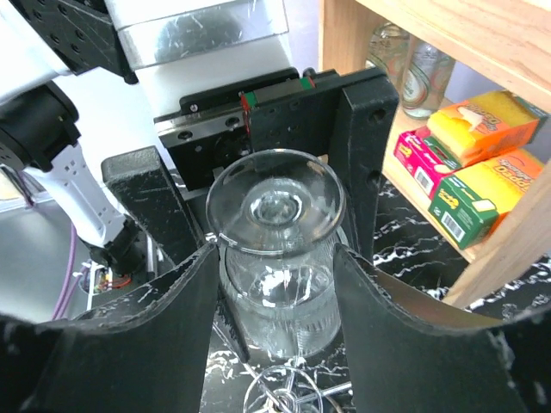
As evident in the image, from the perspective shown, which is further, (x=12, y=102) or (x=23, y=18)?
(x=12, y=102)

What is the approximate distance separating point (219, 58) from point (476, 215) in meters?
0.354

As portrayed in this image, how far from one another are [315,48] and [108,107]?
484mm

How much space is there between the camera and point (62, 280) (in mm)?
690

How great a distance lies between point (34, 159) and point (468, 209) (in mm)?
502

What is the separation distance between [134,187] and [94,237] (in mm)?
502

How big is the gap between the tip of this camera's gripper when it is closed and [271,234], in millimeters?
23

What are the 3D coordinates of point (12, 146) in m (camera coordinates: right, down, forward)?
(-0.288, -0.069, 0.361)

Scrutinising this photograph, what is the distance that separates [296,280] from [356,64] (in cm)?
55.1

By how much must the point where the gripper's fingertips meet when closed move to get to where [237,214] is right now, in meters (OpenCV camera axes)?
(-0.015, -0.018, -0.015)

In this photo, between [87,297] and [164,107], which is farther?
[87,297]

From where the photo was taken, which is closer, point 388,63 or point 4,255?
point 388,63

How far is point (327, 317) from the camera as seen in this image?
0.164 metres

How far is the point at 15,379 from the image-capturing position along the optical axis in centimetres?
4.0

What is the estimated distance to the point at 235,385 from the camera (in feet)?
1.782

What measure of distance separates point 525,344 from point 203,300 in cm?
10.0

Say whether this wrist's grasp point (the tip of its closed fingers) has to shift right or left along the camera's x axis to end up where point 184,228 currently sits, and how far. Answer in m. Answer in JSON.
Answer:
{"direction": "left", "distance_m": 0.038}

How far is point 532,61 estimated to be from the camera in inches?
10.38

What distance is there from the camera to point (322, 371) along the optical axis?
1.792 ft

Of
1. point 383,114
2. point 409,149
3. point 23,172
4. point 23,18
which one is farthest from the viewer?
point 23,172

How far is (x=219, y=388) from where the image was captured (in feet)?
1.779

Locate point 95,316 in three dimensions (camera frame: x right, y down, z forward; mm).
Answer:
(-40, 23, 73)

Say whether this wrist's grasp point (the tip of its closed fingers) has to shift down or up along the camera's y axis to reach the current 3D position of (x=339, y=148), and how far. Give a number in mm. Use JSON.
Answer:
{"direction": "up", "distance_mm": 47}

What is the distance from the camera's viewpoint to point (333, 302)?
158mm

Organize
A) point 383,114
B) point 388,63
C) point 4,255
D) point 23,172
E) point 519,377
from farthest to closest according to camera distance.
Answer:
point 23,172
point 4,255
point 388,63
point 383,114
point 519,377

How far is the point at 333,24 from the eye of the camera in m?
0.519

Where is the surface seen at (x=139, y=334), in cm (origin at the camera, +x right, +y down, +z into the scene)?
(-2.7, 2.4, 6.5)
